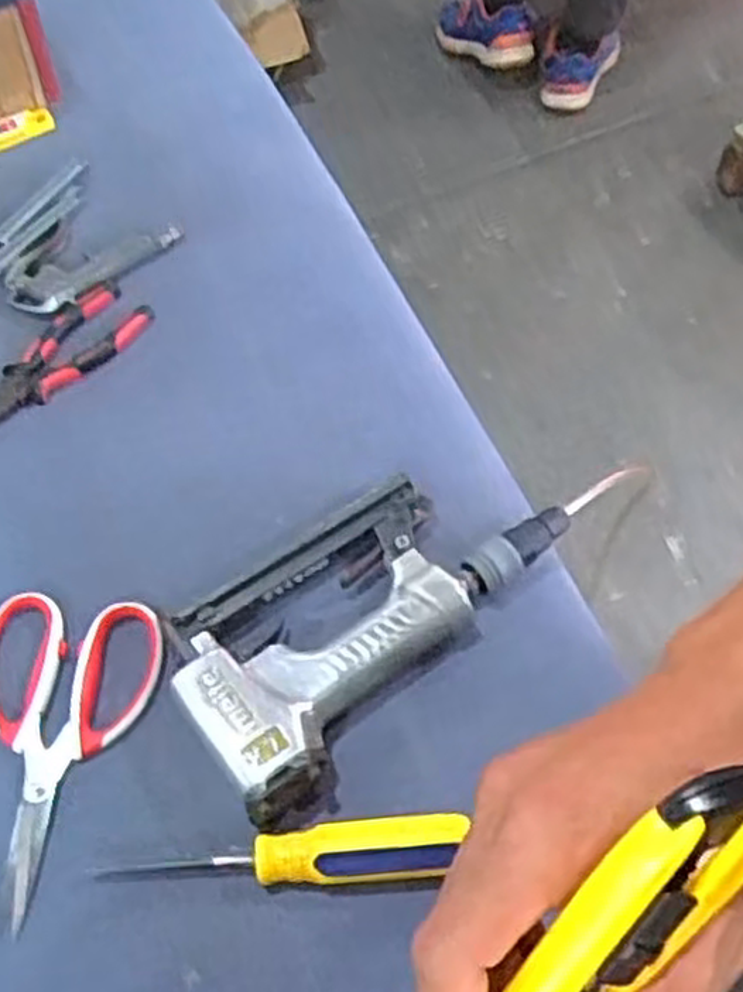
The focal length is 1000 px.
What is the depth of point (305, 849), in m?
0.510
